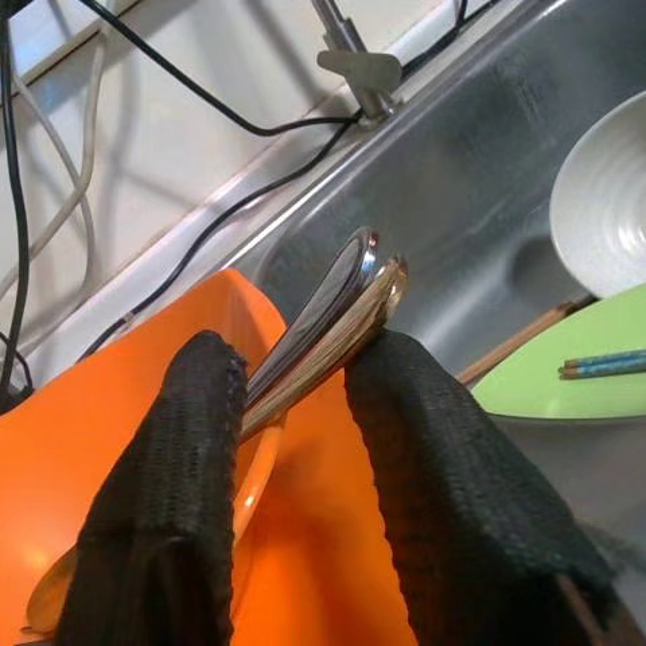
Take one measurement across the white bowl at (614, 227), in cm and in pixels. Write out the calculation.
Actual size ≈ 13.2 cm
Opposite edges: (614, 109), (614, 294)
Size in the image = 294 − 109 = 185 px
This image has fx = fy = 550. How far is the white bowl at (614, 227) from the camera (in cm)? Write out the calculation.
Depth = focal length × actual size ÷ size in the image = 550 × 13.2 ÷ 185 = 39.2 cm
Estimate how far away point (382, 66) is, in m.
0.433
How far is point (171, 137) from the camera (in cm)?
48.5
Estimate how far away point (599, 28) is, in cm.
45.3
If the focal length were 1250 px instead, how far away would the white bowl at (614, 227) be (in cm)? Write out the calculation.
Depth = focal length × actual size ÷ size in the image = 1250 × 13.2 ÷ 185 = 89.2 cm
